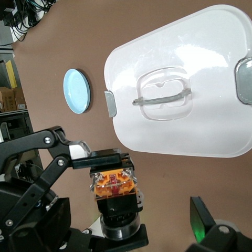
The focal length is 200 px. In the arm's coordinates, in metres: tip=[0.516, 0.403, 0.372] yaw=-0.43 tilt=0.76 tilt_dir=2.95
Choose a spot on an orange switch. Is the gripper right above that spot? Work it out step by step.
Orange switch: at (112, 188)
Going straight down, the gripper lands at: (130, 200)
Error right in the picture ≈ -0.006 m
Error up in the picture ≈ 0.015 m
Picture right, in the arm's axes = (cos(yaw), sin(yaw)) = (cos(-0.43), sin(-0.43)) = (0.909, -0.417)
Picture up, in the arm's axes = (-sin(yaw), cos(yaw)) = (0.417, 0.909)
Move = error right · picture right + error up · picture up = -0.006 · (0.909, -0.417) + 0.015 · (0.417, 0.909) = (0.001, 0.016) m
New position = tip + move = (0.516, 0.403) + (0.001, 0.016) = (0.517, 0.419) m
Distance to move = √(0.001² + 0.016²) = 0.016 m
Lined up (within 0.02 m)? 0.016 < 0.02, so yes
